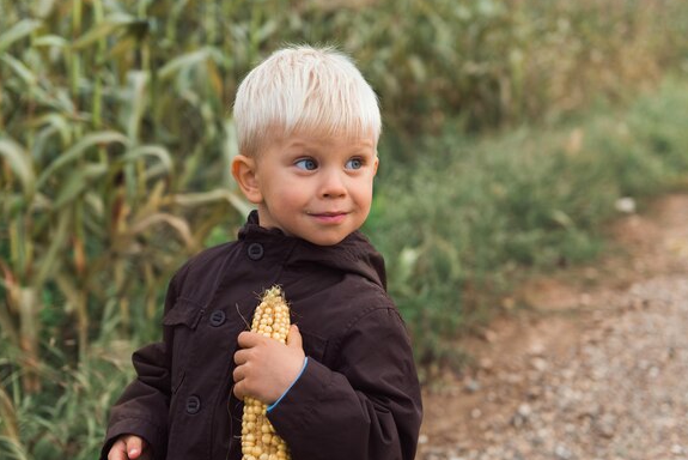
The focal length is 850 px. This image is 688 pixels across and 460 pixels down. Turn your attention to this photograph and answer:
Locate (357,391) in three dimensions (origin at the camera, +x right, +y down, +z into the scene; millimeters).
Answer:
(24, 297, 1567)

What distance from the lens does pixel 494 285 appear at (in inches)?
167

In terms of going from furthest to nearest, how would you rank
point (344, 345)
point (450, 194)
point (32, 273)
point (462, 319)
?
point (450, 194) > point (462, 319) > point (32, 273) > point (344, 345)

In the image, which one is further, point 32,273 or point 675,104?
point 675,104

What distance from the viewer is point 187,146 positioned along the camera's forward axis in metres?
4.50

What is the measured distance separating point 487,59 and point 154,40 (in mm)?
3332

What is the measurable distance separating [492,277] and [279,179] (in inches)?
108

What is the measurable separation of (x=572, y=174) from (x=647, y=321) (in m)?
1.43

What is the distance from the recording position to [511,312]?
4135mm

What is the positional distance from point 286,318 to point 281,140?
0.34 metres

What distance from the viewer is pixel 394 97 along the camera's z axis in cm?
594

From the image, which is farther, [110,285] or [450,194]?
[450,194]

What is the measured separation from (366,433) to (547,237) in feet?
11.2

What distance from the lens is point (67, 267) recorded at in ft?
10.7

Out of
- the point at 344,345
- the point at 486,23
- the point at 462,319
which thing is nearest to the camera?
the point at 344,345

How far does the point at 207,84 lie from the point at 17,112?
97cm

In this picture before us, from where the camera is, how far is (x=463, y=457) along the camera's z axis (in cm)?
307

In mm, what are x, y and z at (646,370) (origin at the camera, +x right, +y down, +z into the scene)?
(1266, 588, 3562)

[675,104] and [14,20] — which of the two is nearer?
[14,20]

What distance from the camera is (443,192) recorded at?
15.0 ft

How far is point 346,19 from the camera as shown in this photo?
5.65m

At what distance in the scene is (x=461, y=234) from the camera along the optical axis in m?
4.26

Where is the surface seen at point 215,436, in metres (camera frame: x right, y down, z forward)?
(-0.25, 0.41, 1.66)
